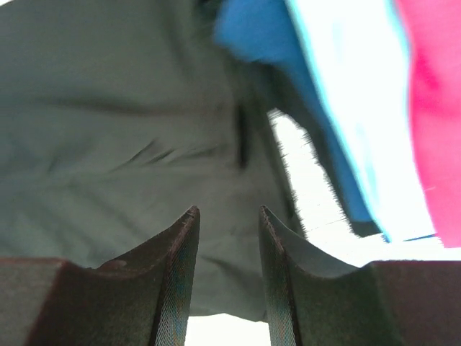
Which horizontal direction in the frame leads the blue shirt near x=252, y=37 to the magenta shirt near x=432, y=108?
Right.
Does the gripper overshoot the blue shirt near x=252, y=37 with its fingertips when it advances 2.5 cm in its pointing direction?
Nope.
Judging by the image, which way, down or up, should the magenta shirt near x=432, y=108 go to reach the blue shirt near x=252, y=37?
Up.
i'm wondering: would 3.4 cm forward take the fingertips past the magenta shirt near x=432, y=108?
Yep.
